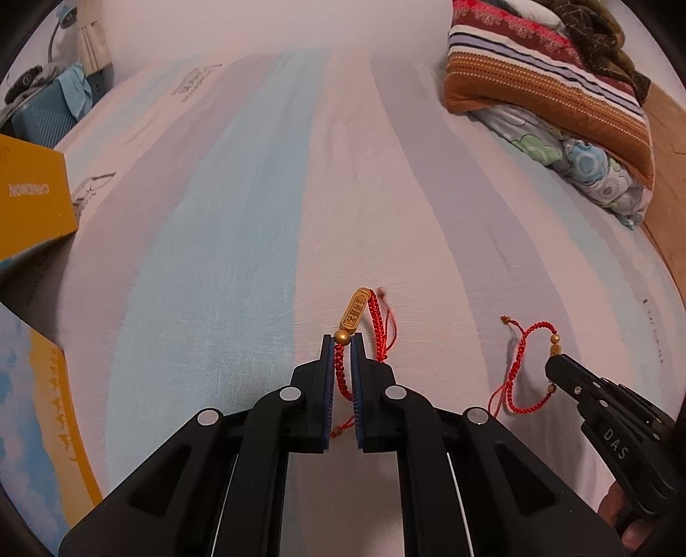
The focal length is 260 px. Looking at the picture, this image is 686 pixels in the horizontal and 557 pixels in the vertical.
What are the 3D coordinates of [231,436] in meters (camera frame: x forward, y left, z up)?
(0.060, 0.031, -0.043)

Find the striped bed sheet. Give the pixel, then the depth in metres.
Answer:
(239, 257), 0.215 metres

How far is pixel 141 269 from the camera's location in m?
0.195

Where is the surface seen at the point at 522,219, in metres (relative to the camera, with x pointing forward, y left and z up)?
(0.310, -0.265, 0.090)

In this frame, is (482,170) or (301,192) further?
(482,170)

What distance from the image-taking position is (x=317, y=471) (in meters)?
0.131

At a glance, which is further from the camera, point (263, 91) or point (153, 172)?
point (263, 91)

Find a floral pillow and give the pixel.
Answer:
[549,99]

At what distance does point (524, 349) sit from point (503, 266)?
9.7cm

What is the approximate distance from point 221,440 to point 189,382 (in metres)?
0.122

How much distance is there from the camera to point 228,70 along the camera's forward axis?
0.543m

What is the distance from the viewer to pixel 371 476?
131 mm

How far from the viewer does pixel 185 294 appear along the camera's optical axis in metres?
0.188

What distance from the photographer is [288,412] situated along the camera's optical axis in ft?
0.224

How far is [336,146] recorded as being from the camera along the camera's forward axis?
346 millimetres

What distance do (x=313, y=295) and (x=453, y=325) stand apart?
0.379 ft

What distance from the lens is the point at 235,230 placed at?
23.3 cm

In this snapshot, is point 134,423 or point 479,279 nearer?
point 134,423

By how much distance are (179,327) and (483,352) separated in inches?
9.50

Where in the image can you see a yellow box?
[32,201]
